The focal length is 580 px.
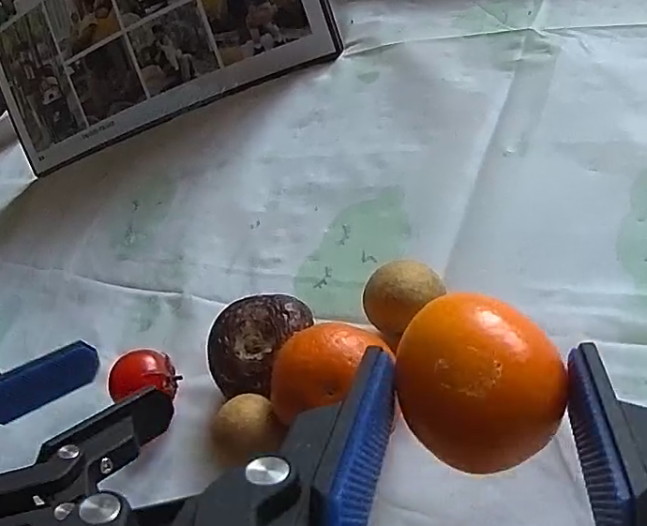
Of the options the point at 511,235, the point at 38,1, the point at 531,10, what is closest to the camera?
the point at 511,235

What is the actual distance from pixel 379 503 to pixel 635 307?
9.9 cm

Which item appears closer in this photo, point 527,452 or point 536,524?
point 527,452

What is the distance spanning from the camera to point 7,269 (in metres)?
0.377

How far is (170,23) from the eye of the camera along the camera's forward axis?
1.216 feet

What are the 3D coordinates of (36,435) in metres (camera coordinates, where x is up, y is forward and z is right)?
(-0.083, 0.247, -0.144)

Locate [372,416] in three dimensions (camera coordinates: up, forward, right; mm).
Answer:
(-29, 105, 8)

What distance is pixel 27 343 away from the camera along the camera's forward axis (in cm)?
30.0

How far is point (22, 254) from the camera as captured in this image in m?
0.378

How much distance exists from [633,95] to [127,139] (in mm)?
355

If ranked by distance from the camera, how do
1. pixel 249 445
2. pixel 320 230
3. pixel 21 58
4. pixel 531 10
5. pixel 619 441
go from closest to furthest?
pixel 619 441 < pixel 249 445 < pixel 320 230 < pixel 531 10 < pixel 21 58

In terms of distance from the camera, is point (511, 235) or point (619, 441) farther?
point (511, 235)

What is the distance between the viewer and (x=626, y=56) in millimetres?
235

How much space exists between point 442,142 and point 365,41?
0.138 metres

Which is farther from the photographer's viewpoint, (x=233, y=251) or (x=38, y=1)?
(x=38, y=1)

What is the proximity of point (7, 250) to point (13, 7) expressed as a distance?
0.620ft

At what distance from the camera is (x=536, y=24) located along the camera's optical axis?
284 mm

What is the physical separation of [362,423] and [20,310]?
0.303m

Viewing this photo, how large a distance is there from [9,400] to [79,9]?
11.83 inches

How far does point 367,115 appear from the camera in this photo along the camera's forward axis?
0.291 m

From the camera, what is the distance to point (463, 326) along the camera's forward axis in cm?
11.6

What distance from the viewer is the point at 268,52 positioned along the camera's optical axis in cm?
36.7

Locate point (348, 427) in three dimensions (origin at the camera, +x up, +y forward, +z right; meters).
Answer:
(-0.028, 0.098, 0.003)
